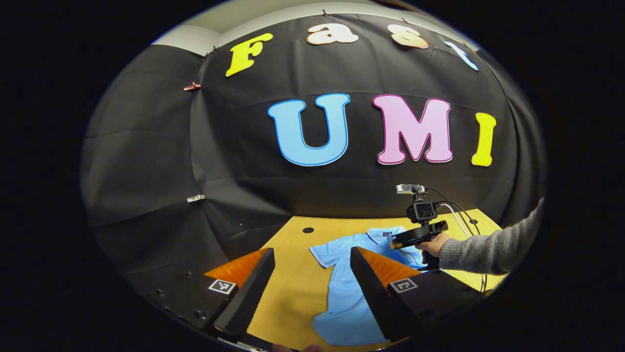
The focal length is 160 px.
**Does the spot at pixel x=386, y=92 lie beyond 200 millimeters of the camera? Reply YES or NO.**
YES

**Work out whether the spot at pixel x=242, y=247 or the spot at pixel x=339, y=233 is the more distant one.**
the spot at pixel x=242, y=247

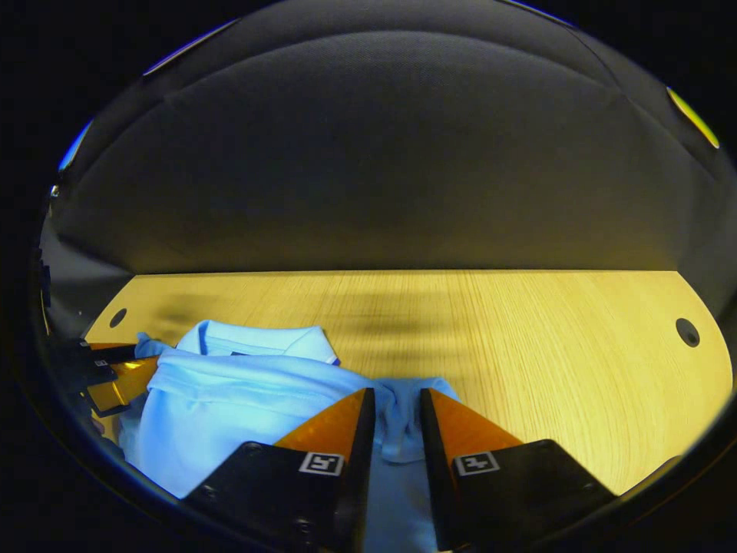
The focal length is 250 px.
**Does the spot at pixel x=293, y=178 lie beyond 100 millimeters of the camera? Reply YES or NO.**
YES

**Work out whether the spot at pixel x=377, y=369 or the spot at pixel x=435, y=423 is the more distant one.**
the spot at pixel x=377, y=369

